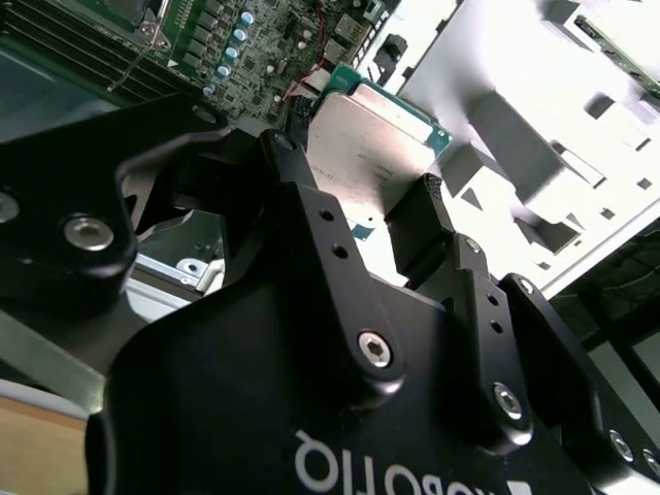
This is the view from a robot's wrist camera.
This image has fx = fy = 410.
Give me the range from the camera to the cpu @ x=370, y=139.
approx. 0.142 m
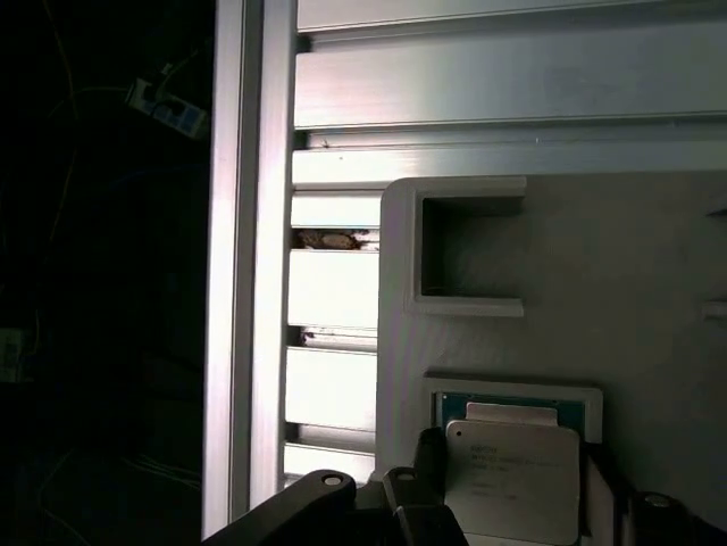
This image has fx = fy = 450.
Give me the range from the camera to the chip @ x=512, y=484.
approx. 0.155 m
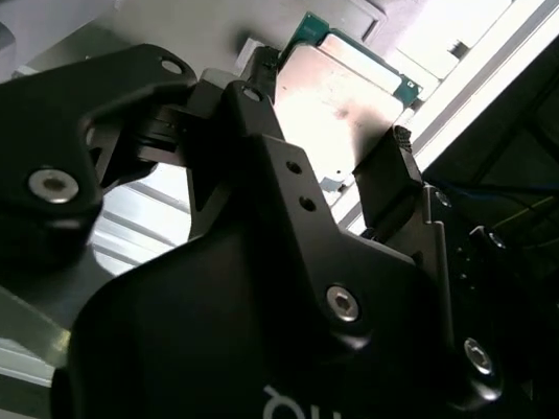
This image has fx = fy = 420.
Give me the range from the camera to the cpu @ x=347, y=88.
approx. 0.141 m
